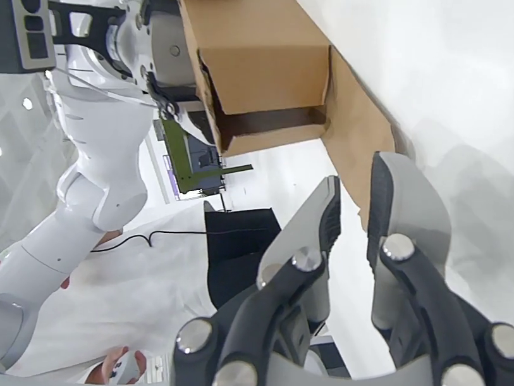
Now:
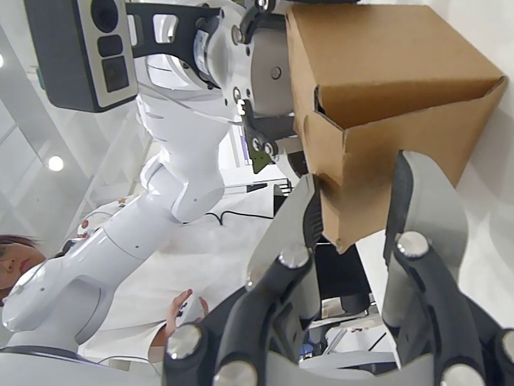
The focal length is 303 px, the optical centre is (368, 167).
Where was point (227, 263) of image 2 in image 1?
[160, 286]
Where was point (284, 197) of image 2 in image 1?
[215, 210]
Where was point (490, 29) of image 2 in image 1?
[319, 2]
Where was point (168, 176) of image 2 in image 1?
[87, 184]
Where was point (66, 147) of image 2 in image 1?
out of view
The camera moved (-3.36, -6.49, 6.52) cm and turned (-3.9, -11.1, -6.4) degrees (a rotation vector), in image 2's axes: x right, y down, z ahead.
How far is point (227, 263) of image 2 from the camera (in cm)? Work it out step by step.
Match in image 1: (160, 286)
Lens distortion: too large to triangulate
Depth by eye ≈ 76.3 cm
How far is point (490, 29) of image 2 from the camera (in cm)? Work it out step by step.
Match in image 1: (319, 2)
Lens distortion: small
Corrected for the turn = (319, 2) rotated by (3.9, 11.1, 6.4) degrees = (398, -26)
Parallax in x = 398 − 490 = -92 px
Pixels from centre = 398 − 368 = 30 px
Depth = (focal length × move right − pixels from centre × move ahead) ÷ parallax = (303 × (-3.36) − 30 × 6.52) ÷ (-92) = (-1018.08 − 195.6) ÷ (-92) = -1213.68 ÷ (-92) = 13.2 cm
